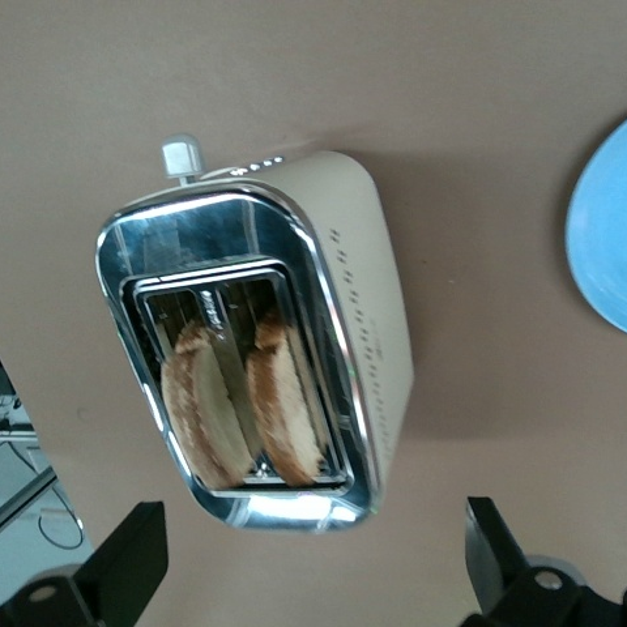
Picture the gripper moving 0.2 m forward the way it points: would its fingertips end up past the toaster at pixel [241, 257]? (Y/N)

Y.

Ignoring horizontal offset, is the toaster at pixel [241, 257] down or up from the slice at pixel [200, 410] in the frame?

Up.

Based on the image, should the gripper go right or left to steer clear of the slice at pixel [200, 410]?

Right.

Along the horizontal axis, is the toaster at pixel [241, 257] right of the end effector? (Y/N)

N.

